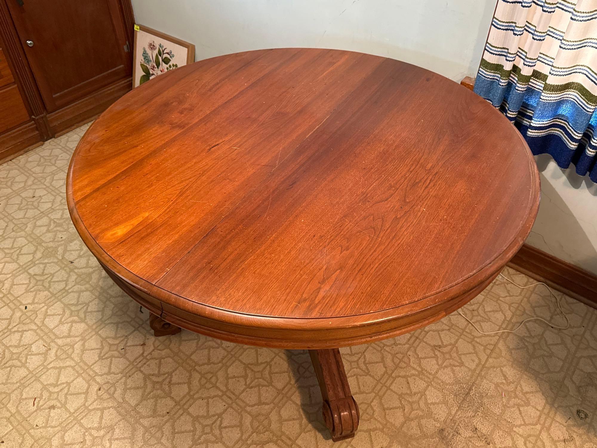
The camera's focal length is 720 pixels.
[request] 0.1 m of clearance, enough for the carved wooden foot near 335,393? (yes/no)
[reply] Yes.
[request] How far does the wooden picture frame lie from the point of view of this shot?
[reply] Approximately 3.21 m.
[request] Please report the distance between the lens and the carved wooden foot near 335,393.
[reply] Approximately 2.05 m.
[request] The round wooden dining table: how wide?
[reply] Approximately 1.16 m.
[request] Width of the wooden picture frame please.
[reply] Approximately 0.28 m.
